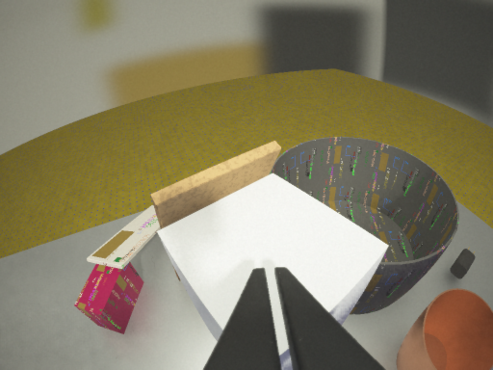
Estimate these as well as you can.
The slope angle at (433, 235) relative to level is 85°.
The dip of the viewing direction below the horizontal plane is 36°.
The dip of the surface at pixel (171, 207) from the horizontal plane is 64°.
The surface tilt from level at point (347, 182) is 83°.
